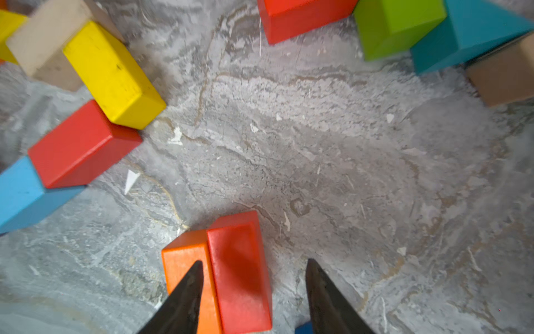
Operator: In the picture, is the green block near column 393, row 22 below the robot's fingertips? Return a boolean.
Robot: False.
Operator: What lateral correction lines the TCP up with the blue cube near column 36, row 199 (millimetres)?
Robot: Left by 150 millimetres.
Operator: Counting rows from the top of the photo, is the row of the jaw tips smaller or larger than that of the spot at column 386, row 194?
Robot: Larger.
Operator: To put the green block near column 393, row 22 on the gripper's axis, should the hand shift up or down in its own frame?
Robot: Up.
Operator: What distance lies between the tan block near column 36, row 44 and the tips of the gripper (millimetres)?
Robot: 192 millimetres.
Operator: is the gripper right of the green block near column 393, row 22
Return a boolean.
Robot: False
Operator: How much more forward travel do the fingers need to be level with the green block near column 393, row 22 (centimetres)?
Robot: 6.1 centimetres.
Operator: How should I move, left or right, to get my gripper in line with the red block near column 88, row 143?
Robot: Left.
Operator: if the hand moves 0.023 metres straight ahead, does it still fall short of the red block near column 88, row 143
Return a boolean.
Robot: True
